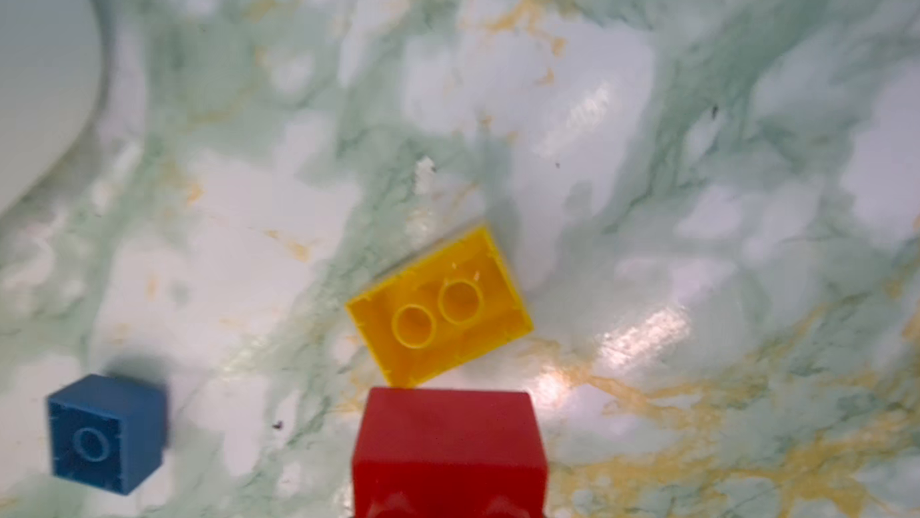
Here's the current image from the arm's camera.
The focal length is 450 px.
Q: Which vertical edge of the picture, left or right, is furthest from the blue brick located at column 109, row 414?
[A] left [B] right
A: B
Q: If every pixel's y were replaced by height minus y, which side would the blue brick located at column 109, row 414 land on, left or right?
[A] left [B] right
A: A
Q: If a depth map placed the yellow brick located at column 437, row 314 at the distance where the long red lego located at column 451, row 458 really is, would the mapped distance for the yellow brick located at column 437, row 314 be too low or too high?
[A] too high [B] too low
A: B
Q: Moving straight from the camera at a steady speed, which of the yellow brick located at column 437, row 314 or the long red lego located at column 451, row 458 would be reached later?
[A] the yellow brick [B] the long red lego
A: A
